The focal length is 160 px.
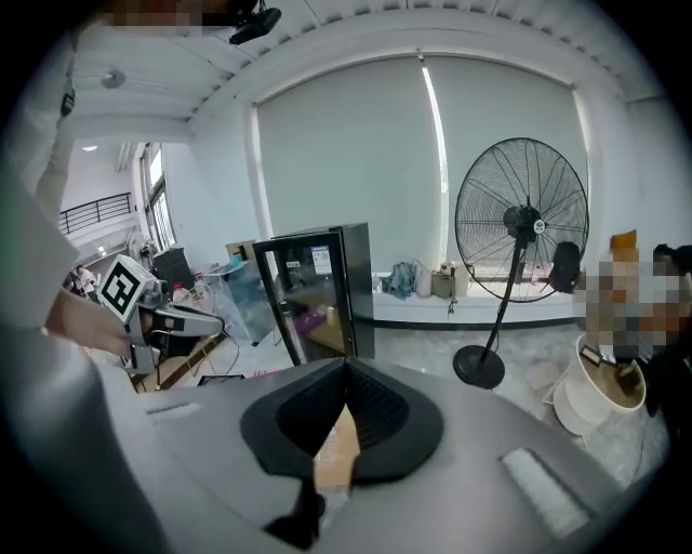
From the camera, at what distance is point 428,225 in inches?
50.87

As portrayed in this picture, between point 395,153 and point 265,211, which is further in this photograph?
point 265,211

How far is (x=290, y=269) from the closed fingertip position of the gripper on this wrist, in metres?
0.59

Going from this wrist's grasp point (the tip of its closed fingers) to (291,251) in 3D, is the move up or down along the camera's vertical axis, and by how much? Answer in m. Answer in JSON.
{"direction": "up", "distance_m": 0.163}

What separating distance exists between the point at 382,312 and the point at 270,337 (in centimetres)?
120.1

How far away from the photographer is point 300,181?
1.44 meters

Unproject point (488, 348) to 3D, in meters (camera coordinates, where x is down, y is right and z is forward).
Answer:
(0.484, 1.025, 0.876)

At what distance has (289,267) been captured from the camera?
65.1cm

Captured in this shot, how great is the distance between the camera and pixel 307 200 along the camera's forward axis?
1.51m

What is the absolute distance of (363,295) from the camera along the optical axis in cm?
84.9

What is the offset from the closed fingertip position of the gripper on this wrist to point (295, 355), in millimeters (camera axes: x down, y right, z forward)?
(377, -256, 763)

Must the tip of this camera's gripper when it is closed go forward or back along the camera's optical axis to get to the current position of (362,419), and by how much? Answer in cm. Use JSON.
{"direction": "back", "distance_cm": 2.3}

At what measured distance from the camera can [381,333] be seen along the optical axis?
1519 mm

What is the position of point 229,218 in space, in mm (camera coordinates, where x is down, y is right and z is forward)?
(-740, -1337, 1668)

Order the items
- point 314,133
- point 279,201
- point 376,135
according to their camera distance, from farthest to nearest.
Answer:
point 279,201 → point 314,133 → point 376,135

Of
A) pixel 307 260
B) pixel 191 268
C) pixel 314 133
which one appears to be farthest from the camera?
pixel 191 268

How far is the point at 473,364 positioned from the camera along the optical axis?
0.95 m

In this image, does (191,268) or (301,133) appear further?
(191,268)

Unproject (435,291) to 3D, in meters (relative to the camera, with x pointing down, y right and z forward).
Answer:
(0.095, 0.766, 1.243)

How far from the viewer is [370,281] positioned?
0.95 metres

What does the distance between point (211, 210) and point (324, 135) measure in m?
1.69

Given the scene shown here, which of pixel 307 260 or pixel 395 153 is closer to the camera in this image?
pixel 307 260

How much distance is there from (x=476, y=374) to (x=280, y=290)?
138.4 centimetres

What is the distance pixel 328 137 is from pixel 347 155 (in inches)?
10.10

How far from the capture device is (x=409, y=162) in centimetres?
112.4

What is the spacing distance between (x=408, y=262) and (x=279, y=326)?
1234 millimetres

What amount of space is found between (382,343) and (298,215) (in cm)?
148.8
